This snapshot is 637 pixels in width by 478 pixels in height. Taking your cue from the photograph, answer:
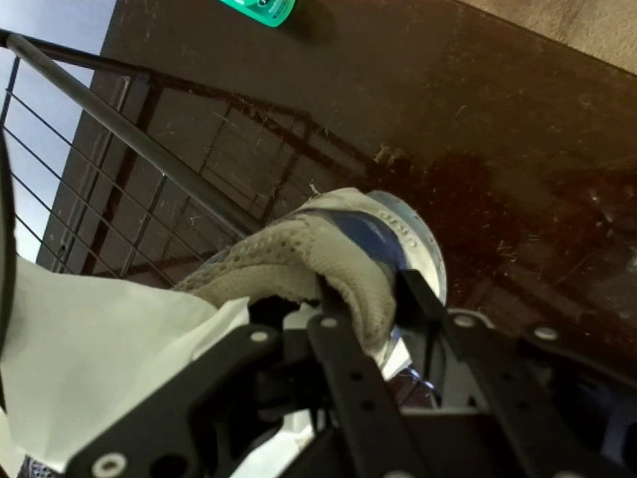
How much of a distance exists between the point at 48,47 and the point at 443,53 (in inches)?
13.18

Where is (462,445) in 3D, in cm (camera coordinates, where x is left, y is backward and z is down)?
(-2.6, -8.9, 3.7)

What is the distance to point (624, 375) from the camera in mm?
108

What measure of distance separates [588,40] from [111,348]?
1.173 m

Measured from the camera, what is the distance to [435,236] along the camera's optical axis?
1.283 feet

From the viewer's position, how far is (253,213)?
1.553ft

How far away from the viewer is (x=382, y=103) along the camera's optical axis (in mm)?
402

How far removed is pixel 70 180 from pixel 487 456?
617 millimetres

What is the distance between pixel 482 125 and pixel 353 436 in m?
0.332

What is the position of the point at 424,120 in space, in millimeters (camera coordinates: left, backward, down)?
(-82, -387, -92)

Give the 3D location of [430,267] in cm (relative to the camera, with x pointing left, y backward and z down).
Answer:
(-4.5, -19.9, 1.2)

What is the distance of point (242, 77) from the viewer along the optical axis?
0.465 meters

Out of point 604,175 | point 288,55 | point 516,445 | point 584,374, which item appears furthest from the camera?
point 288,55

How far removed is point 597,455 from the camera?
0.078 metres

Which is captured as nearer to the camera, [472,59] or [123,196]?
[472,59]

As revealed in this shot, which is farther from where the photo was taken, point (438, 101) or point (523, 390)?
point (438, 101)

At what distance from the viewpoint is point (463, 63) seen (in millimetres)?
371

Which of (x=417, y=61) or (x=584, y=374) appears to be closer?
(x=584, y=374)

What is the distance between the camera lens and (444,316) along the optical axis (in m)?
0.133

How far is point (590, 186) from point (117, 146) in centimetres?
47.7

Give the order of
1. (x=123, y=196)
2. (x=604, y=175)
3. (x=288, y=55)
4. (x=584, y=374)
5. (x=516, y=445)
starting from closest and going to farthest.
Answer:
(x=516, y=445), (x=584, y=374), (x=604, y=175), (x=288, y=55), (x=123, y=196)

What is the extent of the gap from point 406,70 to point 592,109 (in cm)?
13.3

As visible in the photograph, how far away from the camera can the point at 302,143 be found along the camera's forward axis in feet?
1.443
